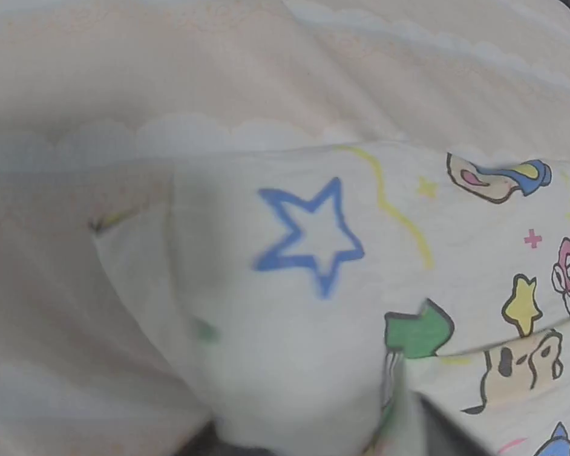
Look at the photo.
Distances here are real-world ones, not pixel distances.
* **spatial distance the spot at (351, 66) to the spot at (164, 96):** 7.3 cm
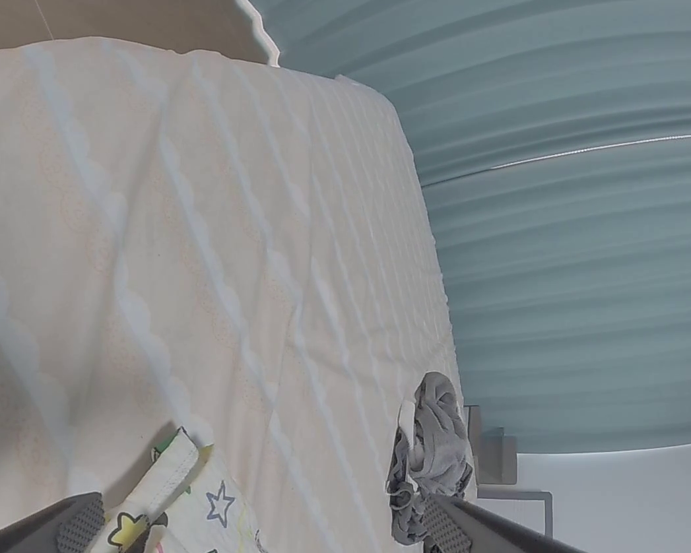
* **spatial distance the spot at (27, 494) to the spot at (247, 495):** 15.7 cm
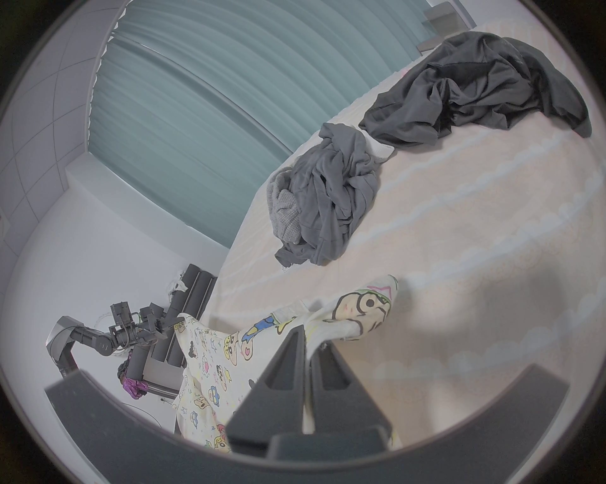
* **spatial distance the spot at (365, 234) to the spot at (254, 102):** 135.0 cm
